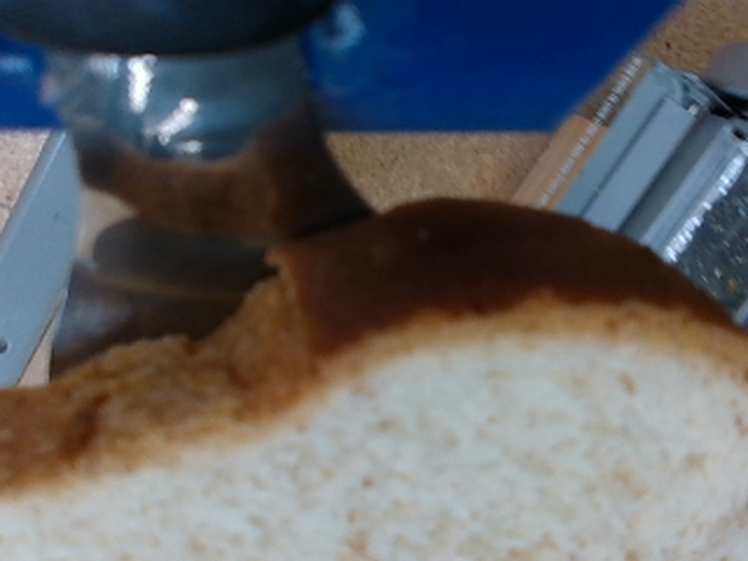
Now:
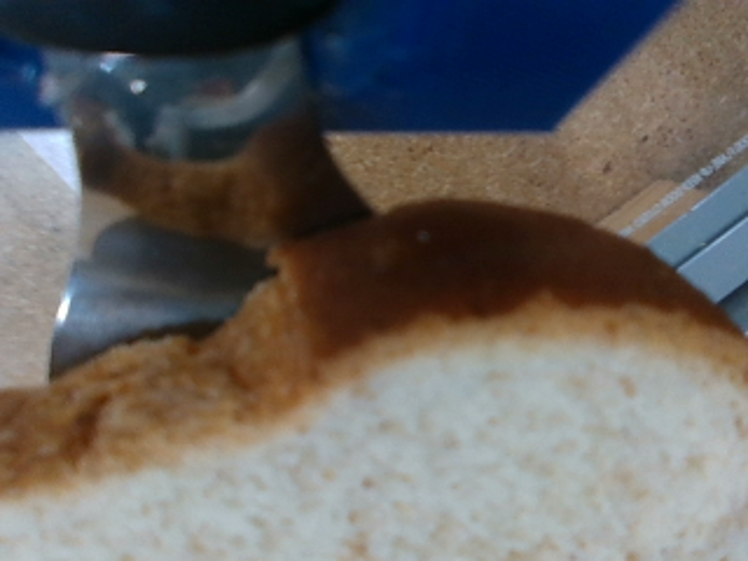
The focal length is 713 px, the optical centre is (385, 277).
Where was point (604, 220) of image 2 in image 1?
[541, 161]
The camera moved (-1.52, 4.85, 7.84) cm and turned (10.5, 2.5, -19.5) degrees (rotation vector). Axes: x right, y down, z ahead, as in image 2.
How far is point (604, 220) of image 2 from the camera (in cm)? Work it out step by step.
In image 1: (541, 161)
Lens distortion: small
Without the rotation = (541, 161) rotated by (-10.5, -2.5, 19.5) degrees = (516, 343)
Disparity in y = 343 − 220 = 123 px
Pixels from centre = 343 − 277 = 66 px
Depth = (focal length × move down − pixels from centre × move ahead) / disparity = (713 × 4.85 − 66 × 7.84) / 123 = (3458.05 − 517.44) / 123 = 2940.61 / 123 = 23.9 cm
